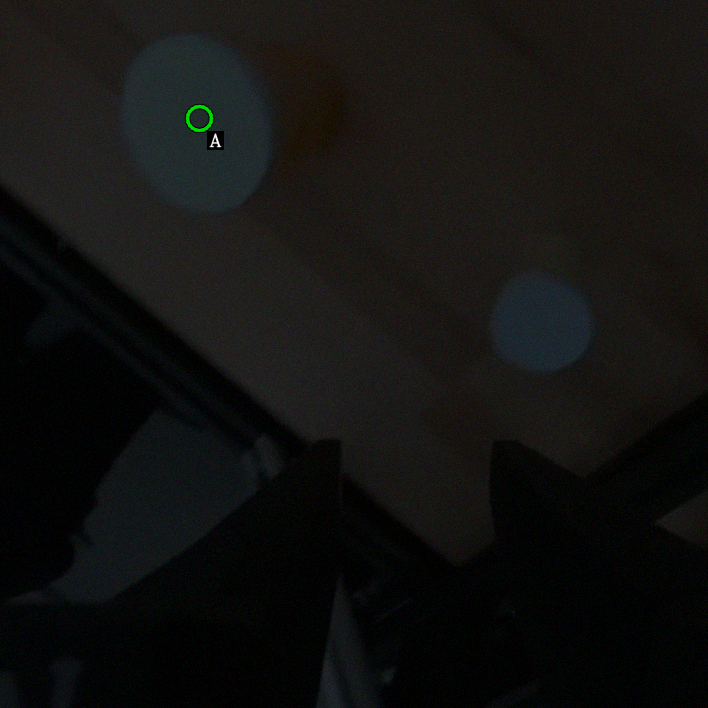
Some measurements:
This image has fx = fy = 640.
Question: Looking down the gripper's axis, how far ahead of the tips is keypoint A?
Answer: 7.5 cm.

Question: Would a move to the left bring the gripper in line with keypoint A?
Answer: Yes.

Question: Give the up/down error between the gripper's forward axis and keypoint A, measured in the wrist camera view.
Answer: Up by 5.6 cm.

